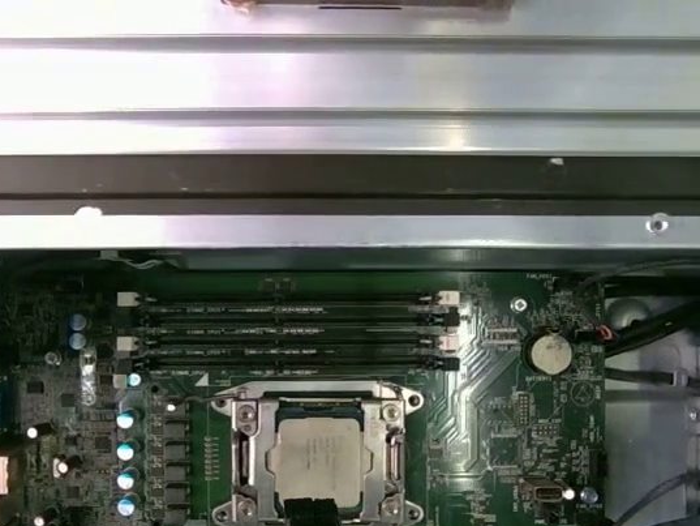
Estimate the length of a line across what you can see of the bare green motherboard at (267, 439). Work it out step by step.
Real size ≈ 28.1 cm
Endpoints: (31, 445), (602, 431)
Size in the image = √((602 - 31)² + (445 - 431)²) = 571 px
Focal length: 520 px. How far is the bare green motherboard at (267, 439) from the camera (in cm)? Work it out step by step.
Depth = focal length · real size / size in the image = 520 · 28.1 / 571 = 25.6 cm
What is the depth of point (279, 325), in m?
0.250
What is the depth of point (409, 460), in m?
0.253
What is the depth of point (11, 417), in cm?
24.9
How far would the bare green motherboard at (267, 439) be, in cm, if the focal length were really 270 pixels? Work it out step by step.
Depth = focal length · real size / size in the image = 270 · 28.1 / 571 = 13.3 cm
